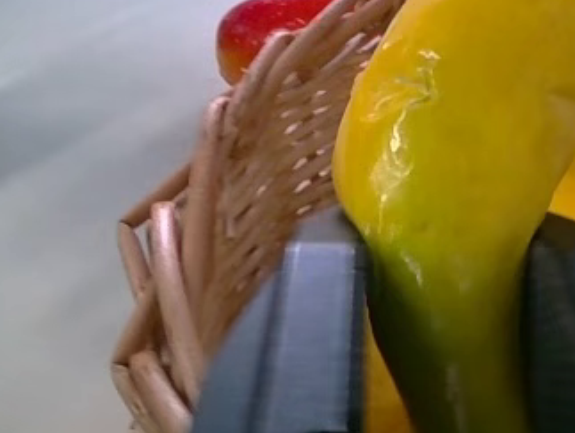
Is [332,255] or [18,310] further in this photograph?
[18,310]

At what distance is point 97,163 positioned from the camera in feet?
1.081

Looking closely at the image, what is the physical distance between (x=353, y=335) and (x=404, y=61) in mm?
36

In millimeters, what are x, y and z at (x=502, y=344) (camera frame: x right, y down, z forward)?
(25, 15, 80)

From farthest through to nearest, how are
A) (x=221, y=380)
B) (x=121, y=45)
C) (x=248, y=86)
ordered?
(x=121, y=45) → (x=248, y=86) → (x=221, y=380)

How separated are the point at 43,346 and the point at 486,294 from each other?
0.725 ft

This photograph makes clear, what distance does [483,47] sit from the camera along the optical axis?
8.0cm

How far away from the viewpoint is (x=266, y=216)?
7.45 inches

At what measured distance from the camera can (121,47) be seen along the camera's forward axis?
39.2 centimetres

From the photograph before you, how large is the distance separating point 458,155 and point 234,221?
0.333 feet

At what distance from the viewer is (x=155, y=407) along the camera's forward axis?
11.0cm

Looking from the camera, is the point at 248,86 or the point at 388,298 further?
the point at 248,86

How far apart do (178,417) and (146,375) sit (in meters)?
0.011

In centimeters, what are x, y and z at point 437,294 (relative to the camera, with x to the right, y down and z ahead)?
(1.7, 0.9, 7.8)

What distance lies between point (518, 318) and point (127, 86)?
12.37 inches

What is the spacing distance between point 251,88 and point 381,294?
9.8cm

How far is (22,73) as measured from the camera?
1.294 ft

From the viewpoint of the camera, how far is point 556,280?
72 millimetres

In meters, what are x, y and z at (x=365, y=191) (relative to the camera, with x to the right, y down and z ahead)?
(0.009, -0.003, 0.082)

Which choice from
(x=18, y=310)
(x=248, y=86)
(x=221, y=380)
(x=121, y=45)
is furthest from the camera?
(x=121, y=45)

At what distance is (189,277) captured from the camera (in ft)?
0.426

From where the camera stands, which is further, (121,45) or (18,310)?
(121,45)

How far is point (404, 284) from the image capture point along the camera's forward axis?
3.10 inches
